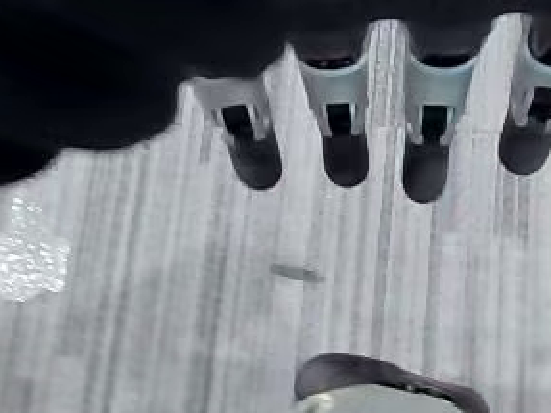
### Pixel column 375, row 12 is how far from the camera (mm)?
96 millimeters, roughly.

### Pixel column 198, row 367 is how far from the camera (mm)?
599 millimeters, roughly.

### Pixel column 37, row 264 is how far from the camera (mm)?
648 millimeters, roughly.

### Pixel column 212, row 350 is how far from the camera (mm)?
599 millimeters, roughly.

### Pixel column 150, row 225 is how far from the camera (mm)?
633 millimeters, roughly.

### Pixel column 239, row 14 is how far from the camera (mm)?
79 millimeters, roughly.

